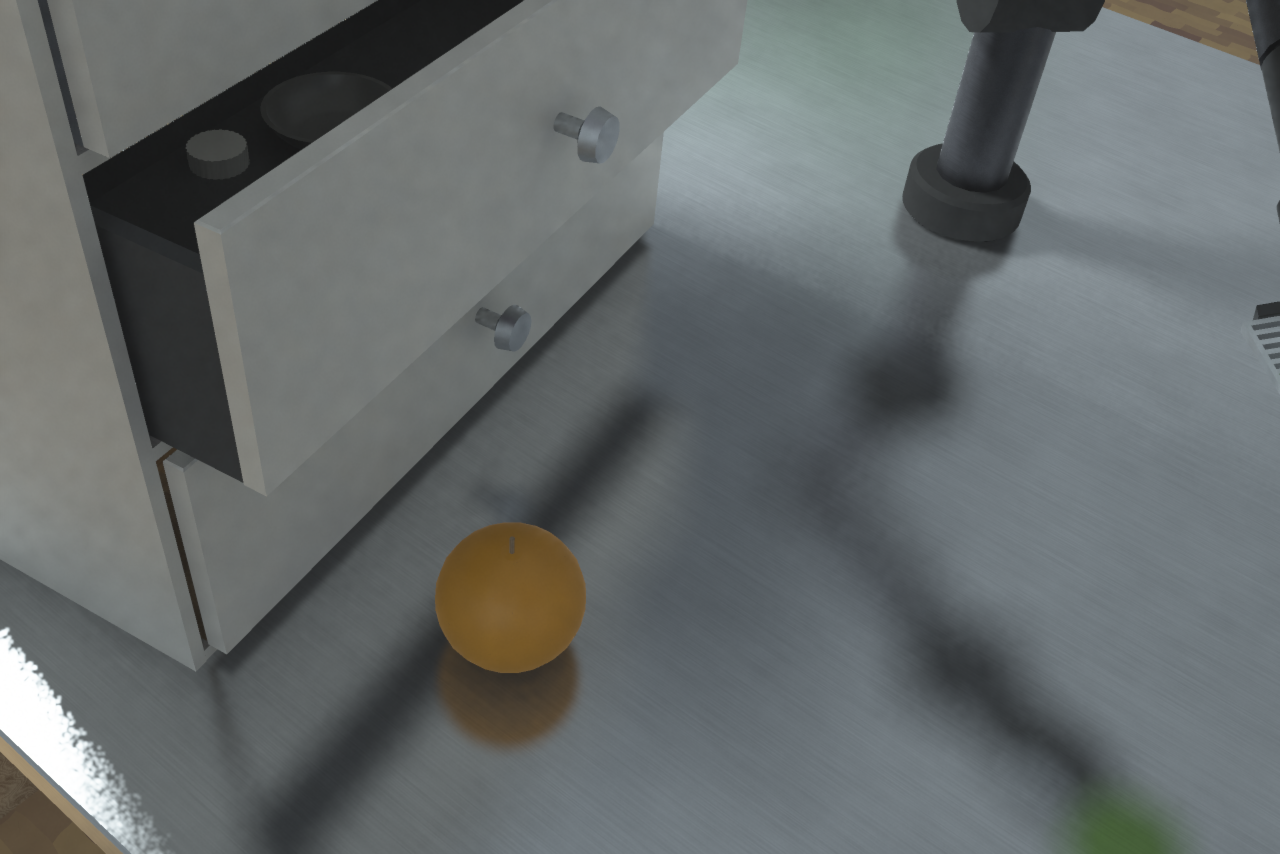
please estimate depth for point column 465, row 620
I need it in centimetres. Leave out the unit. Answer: 62.6
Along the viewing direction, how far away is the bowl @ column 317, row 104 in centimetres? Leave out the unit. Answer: 74.2
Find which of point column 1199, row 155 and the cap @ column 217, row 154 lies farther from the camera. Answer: point column 1199, row 155
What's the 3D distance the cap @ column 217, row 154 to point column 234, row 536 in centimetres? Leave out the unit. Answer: 21.5
